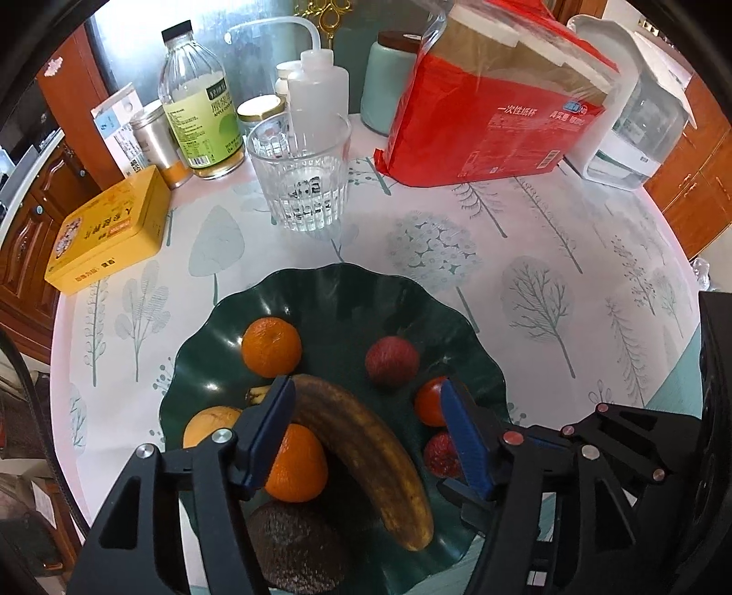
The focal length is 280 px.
Report the depth value at the spot at [296, 363].
Answer:
The spot at [296, 363] is at a depth of 17.7 centimeters.
Can you measure the spot at [255, 277] to the spot at [296, 363]?
Answer:
The spot at [296, 363] lies at a distance from the spot at [255, 277] of about 9.1 centimeters.
Depth estimate for the spot at [266, 469], please.
Answer:
The camera is separated from the spot at [266, 469] by 7.6 centimeters.
How much is the distance from the spot at [556, 135] to the spot at [210, 370]?
Answer:
The distance separating the spot at [556, 135] and the spot at [210, 370] is roughly 41.2 centimeters.
